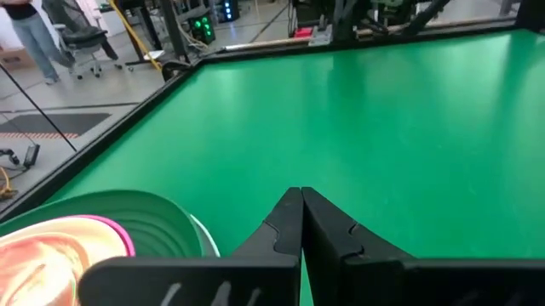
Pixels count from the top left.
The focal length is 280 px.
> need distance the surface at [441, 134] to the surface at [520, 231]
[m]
~0.134 m.
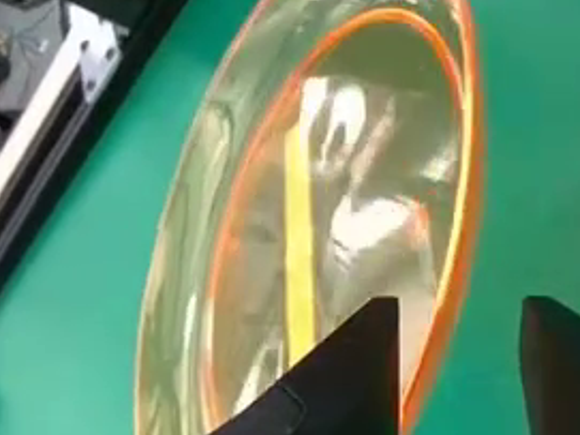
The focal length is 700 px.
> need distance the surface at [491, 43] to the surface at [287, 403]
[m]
~0.216 m.
